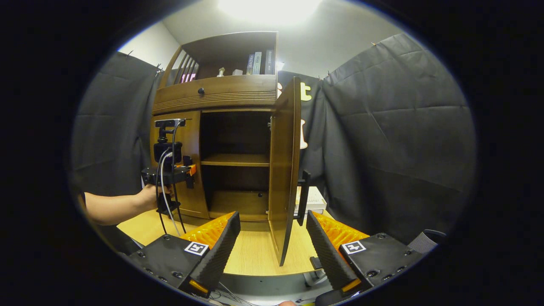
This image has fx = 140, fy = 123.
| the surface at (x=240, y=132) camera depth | 81.4 centimeters |
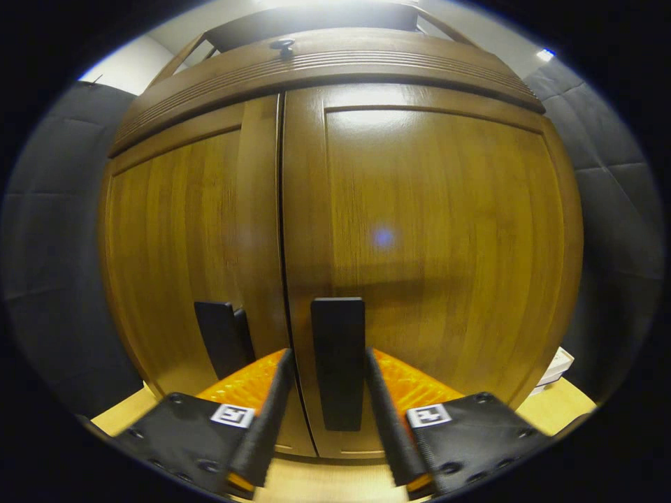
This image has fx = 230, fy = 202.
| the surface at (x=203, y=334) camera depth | 12.0 centimeters |
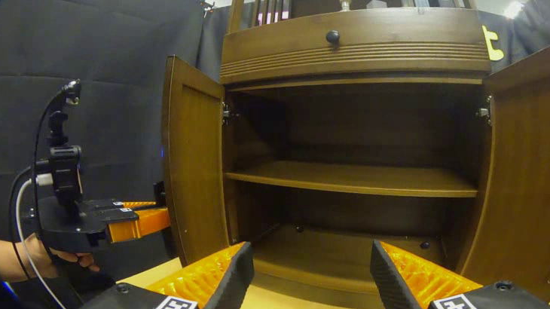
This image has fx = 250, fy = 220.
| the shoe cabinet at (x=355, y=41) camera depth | 37.5 centimeters |
